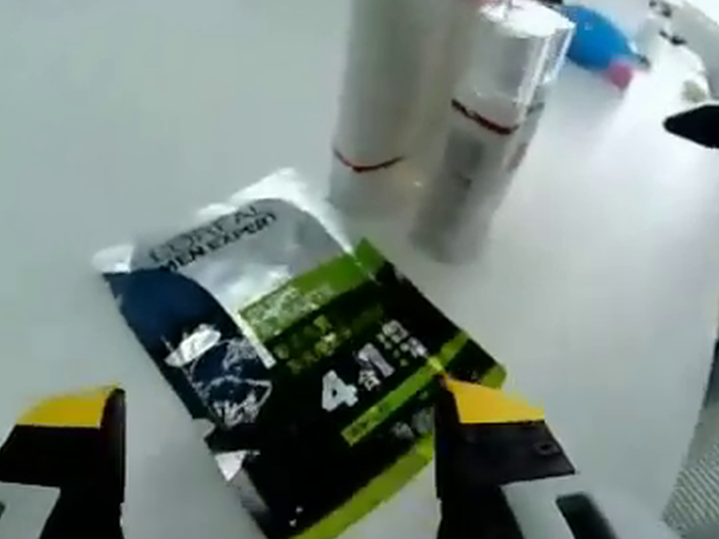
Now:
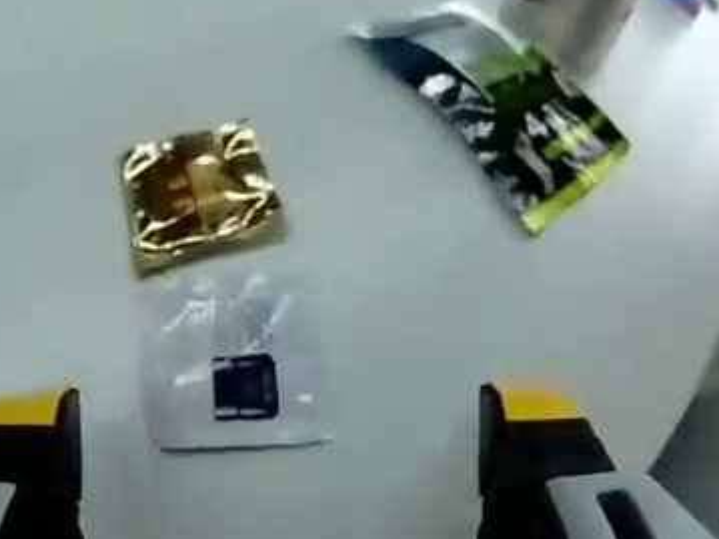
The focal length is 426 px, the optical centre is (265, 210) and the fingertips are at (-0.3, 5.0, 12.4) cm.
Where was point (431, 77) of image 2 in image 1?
[190, 332]
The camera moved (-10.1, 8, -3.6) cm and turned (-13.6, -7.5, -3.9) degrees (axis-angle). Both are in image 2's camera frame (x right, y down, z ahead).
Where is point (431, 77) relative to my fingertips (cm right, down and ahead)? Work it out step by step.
Same point in image 1: (190, 332)
Lens distortion: too large to triangulate
Depth by eye ≈ 21.0 cm
Right of the camera ≈ 9.0 cm
Down from the camera ≈ -7.2 cm
From the fingertips = (right, down, depth) - fingertips = (9.0, -7.2, 21.0) - (-0.3, 5.0, 12.4) = (9.3, -12.2, 8.6) cm
Between the fingers? no
